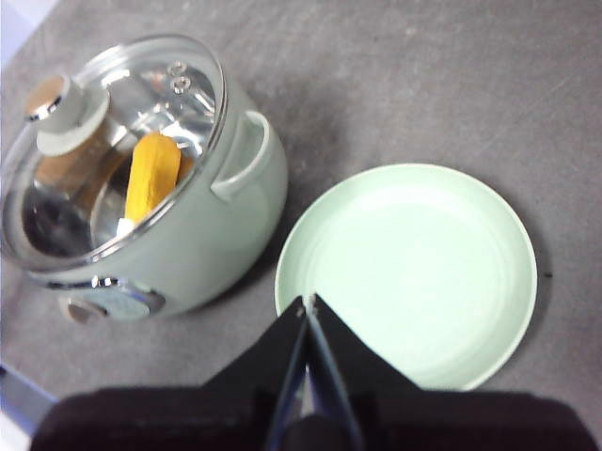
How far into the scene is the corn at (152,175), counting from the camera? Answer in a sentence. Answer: From where the picture was taken, the corn at (152,175) is about 0.391 metres away.
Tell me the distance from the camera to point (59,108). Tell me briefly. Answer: Point (59,108) sits 0.363 metres from the camera.
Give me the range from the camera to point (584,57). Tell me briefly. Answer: The camera depth at point (584,57) is 0.386 metres.
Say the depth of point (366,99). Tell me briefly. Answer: The z-distance from the camera to point (366,99) is 0.465 metres.
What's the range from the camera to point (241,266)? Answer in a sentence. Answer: The distance from the camera to point (241,266) comes out to 0.379 metres.
